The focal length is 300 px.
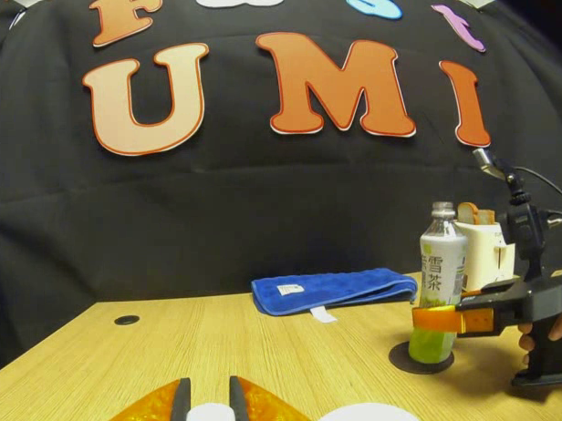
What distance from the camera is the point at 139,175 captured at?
0.590 m

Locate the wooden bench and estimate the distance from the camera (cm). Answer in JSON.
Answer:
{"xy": [78, 381], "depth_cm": 24.7}

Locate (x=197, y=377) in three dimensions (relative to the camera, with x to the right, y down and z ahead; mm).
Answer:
(-97, 243, 305)

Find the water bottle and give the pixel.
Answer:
(440,290)

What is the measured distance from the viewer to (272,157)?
24.88 inches

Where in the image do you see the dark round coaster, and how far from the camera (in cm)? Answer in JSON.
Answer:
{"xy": [406, 358], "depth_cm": 33.4}

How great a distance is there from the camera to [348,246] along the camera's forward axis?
66.9 centimetres

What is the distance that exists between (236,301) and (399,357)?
1.306 ft

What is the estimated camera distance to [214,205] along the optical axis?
2.068ft

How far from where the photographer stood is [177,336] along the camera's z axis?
0.432m

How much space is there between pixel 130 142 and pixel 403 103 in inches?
25.31

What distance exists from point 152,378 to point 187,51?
751mm

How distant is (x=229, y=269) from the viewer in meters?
0.651

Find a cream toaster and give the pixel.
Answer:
(486, 251)

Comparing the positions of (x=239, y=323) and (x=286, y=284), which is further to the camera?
(x=286, y=284)

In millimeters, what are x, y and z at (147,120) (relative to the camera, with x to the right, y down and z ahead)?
(-283, -244, 586)

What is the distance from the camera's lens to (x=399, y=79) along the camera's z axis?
0.618 meters

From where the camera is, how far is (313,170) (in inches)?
25.32

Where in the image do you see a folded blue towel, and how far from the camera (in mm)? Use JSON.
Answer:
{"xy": [333, 287], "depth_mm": 605}

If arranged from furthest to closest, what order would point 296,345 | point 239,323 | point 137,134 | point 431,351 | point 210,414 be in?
point 137,134, point 239,323, point 296,345, point 431,351, point 210,414

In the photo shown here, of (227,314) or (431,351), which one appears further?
(227,314)

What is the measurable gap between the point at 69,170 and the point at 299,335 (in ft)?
2.062
